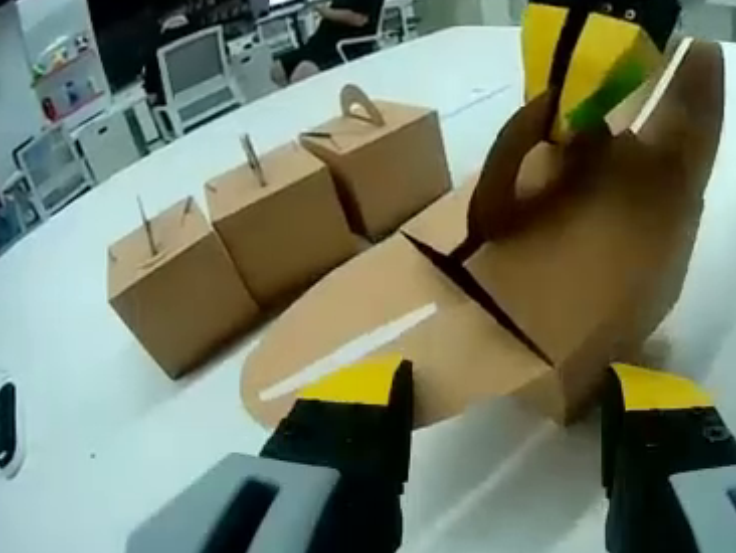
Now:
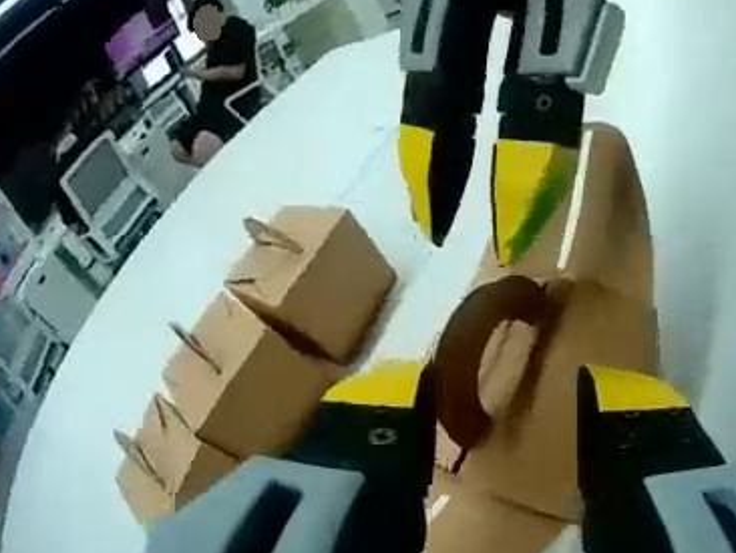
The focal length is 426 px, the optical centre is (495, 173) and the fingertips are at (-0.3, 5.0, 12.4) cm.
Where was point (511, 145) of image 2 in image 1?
[602, 20]
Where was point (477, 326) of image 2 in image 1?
[528, 133]
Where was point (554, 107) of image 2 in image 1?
out of view
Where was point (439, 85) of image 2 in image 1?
out of view
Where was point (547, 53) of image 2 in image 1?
out of view
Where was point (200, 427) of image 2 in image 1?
[220, 219]
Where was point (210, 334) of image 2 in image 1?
[270, 160]
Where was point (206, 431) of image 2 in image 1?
[224, 225]
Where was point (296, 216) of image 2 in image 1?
[386, 105]
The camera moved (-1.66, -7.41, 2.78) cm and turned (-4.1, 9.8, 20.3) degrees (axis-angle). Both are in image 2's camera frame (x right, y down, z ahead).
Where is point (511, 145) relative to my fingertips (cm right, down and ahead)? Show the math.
Match in image 1: (602, 20)
Lens distortion: too large to triangulate
Depth by eye ≈ 14.2 cm
Right of the camera = (x − centre x) × depth / focal length = (511 − 495) × 14.2 / 426 = 0.5 cm
Down from the camera = (y − centre y) × depth / focal length = (145 − 173) × 14.2 / 426 = -0.9 cm
Offset = (right, down, depth) − fingertips = (0.5, -0.9, 14.2) − (-0.3, 5.0, 12.4) = (0.8, -5.9, 1.8) cm
Between the fingers? no
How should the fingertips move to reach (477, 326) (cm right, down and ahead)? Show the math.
Match in image 1: (528, 133)
Lens distortion: small
Without the rotation = (528, 133) rotated by (4.1, -9.8, -20.3) degrees = (435, 106)
Disparity in y = 106 − 326 = -220 px
Pixels from centre = 106 − 173 = -67 px
Depth = (focal length × move down − pixels from centre × move ahead) / disparity = (426 × (-7.41) − (-67) × 2.78) / (-220) = (-3156.66 − (-186.26)) / (-220) = -2970.4 / (-220) = 13.5 cm
Right of the camera ≈ -0.6 cm
Down from the camera ≈ 5.1 cm
Offset = (right, down, depth) − fingertips = (-0.6, 5.1, 13.5) − (-0.3, 5.0, 12.4) = (-0.3, 0.1, 1.1) cm
Between the fingers? maybe
